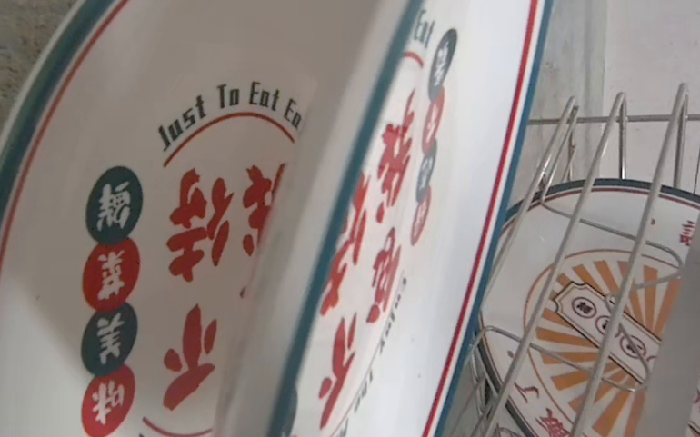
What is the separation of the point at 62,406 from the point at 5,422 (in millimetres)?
19

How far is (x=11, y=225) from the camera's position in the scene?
10.7cm

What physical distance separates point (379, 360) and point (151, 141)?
10.2cm

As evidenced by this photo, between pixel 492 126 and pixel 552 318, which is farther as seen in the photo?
pixel 552 318

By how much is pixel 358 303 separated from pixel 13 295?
3.70 inches

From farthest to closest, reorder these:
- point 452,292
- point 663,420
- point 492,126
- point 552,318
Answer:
point 552,318 > point 663,420 > point 452,292 > point 492,126

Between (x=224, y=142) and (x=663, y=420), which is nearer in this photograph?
(x=224, y=142)

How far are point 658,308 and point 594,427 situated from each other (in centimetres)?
7.6

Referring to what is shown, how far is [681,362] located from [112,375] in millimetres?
216

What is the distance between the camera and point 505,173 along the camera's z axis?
231 mm

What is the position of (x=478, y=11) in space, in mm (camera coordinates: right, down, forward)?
(33, -53, 176)

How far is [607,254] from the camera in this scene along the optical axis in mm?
378

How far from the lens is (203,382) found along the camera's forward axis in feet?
0.596

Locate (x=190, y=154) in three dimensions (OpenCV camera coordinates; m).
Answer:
(-0.042, -0.015, 0.154)

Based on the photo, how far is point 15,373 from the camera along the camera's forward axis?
117 mm

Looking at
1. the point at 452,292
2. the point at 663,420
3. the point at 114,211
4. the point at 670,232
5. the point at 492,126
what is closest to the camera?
the point at 114,211

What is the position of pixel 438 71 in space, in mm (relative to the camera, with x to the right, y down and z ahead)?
(22, -37, 172)

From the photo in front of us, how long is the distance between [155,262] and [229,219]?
0.029m

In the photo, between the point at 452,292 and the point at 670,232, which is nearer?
the point at 452,292

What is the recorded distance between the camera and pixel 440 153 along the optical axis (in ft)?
0.646

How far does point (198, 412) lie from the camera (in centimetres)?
18.1

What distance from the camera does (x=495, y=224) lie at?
0.787ft

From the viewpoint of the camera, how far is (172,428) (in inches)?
6.77
